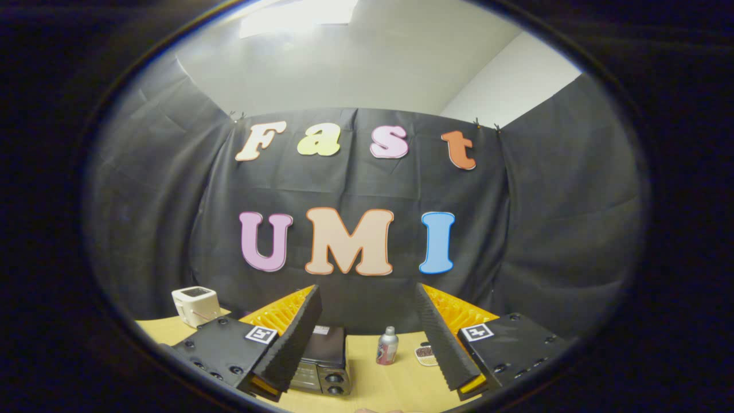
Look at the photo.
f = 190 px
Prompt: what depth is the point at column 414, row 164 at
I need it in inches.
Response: 33.3 in

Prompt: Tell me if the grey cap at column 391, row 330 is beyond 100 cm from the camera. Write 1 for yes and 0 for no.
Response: 0

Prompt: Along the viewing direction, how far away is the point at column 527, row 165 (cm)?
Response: 65.8 cm

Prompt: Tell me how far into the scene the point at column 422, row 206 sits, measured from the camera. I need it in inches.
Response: 31.1 in

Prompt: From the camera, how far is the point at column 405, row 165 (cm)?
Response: 84.1 cm

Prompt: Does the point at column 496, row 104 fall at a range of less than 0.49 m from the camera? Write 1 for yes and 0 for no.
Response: 0

